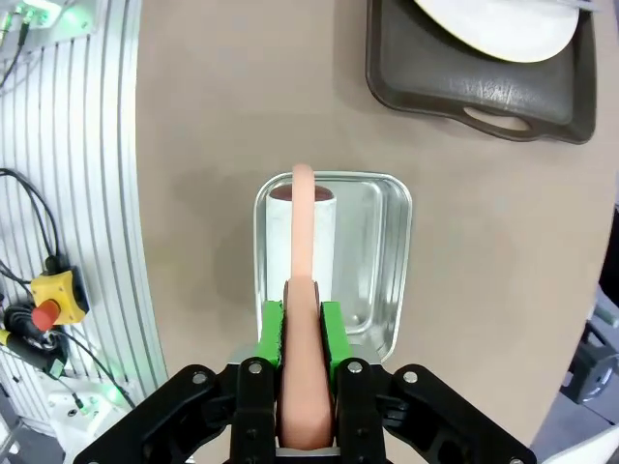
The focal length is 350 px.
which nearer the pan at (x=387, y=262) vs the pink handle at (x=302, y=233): The pink handle.
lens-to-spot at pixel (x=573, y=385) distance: 116.9 cm.
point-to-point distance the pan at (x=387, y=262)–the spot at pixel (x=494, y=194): 14.3 cm.
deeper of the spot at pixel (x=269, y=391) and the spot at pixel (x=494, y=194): The spot at pixel (x=494, y=194).
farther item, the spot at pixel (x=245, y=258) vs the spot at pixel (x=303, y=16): The spot at pixel (x=245, y=258).
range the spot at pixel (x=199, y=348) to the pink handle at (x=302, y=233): 26.4 cm.
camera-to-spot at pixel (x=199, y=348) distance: 36.1 cm.
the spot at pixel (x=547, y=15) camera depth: 26.3 cm.
